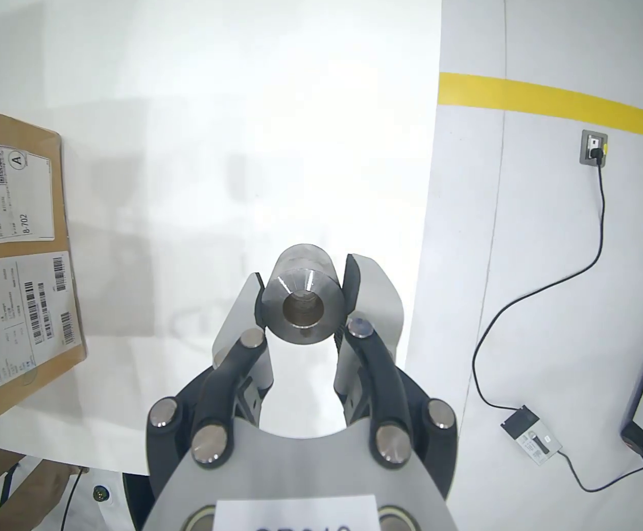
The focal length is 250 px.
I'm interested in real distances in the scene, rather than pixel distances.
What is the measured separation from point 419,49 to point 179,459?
1.032 feet

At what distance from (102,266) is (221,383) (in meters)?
0.259

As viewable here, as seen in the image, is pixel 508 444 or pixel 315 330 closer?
pixel 315 330

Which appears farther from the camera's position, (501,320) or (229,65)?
(501,320)

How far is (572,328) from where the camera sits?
0.902m

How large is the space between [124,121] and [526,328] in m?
1.210

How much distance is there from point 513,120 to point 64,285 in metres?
1.181

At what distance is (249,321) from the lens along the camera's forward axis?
3.65 inches

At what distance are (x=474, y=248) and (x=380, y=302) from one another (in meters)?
0.913

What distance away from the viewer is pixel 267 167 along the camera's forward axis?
22.9 centimetres

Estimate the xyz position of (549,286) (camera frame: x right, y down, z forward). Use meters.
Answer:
(0.822, 0.081, 0.875)

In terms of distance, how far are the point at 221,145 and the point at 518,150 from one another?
1.002 meters

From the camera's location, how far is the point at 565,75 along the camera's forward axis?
79.2 centimetres

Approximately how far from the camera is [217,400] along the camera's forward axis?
0.223 ft

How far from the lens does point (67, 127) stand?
0.216 m

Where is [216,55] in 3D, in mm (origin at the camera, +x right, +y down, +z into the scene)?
(-94, -186, 210)

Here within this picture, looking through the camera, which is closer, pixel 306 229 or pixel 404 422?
pixel 404 422

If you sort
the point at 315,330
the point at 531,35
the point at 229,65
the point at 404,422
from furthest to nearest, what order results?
the point at 531,35
the point at 229,65
the point at 315,330
the point at 404,422

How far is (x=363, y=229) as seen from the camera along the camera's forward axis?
243 mm

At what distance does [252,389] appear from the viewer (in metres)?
0.081

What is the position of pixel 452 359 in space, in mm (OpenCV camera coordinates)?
(474, 347, 897)

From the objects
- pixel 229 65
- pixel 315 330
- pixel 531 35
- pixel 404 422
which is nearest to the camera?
pixel 404 422

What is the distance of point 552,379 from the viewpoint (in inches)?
36.51
